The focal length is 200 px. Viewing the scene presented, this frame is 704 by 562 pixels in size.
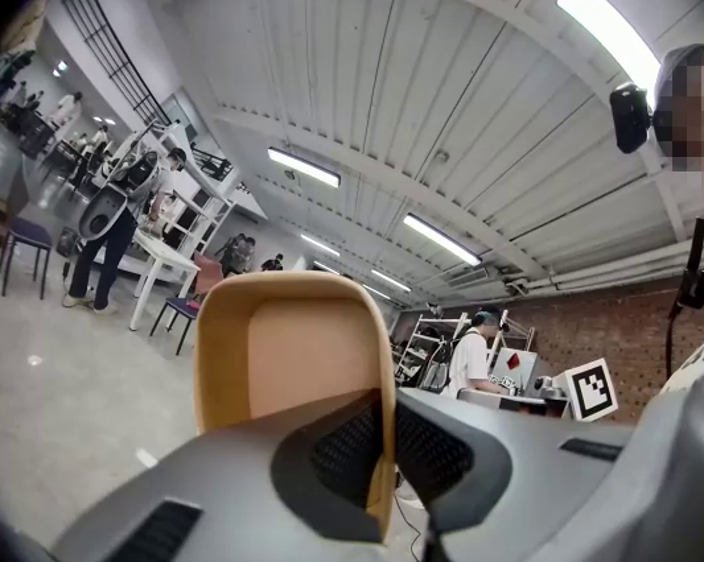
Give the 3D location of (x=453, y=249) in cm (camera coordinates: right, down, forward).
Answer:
(133.1, -42.1, 240.8)

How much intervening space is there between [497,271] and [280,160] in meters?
3.65

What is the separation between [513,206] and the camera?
1.71 m

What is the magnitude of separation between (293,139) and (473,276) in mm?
3373

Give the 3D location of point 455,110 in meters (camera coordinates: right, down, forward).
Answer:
(0.798, -1.425, 1.212)

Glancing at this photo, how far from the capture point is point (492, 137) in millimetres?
1235

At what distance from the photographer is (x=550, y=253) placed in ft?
6.11

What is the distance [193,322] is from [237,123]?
2.79m

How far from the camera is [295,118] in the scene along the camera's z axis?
208.2 cm

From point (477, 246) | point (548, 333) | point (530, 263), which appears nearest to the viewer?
point (548, 333)

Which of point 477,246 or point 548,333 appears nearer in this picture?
point 548,333

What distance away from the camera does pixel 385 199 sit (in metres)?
2.88

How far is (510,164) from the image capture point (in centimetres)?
133.0

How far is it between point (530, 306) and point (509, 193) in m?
1.83

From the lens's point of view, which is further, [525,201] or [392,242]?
[392,242]

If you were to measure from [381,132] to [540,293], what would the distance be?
2.89 m

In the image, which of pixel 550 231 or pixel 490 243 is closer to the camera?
pixel 550 231

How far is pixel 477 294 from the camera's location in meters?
3.47

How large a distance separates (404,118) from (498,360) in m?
2.74

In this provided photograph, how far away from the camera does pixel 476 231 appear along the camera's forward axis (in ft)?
7.15

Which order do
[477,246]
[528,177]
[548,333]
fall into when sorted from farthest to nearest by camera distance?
[477,246] > [548,333] > [528,177]

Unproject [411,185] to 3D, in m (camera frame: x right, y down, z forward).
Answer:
(0.691, -1.159, 2.198)

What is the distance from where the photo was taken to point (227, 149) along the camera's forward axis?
3031 millimetres
